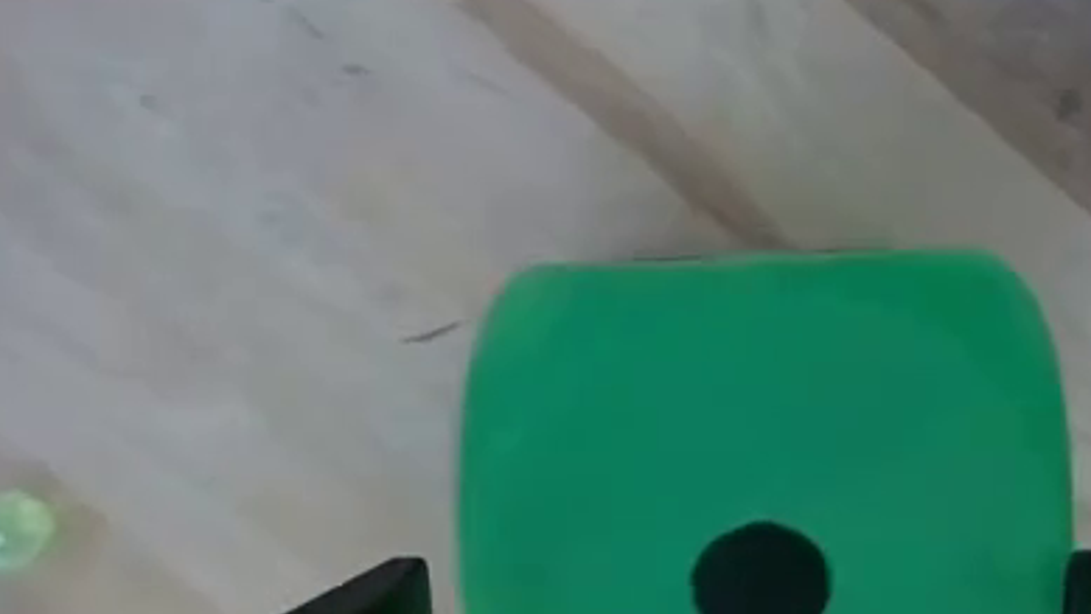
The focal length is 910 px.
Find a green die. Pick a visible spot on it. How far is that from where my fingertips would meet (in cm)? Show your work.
Where the fingertips would meet: pixel (748, 585), depth ≈ 11.0 cm
Green die: pixel (761, 573), depth ≈ 11.2 cm
Ahead = object depth − fingertip depth = 11.2 − 11.0 = 0.2 cm
Right of the fingertips ≈ 0.2 cm
Down from the fingertips ≈ -0.1 cm
Distance = √(ahead² + right² + down²) = √(0.2² + 0.2² + (-0.1)²) = 0.3 cm
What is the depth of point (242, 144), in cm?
17.6
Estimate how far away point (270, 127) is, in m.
0.175
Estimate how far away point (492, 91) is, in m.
0.169
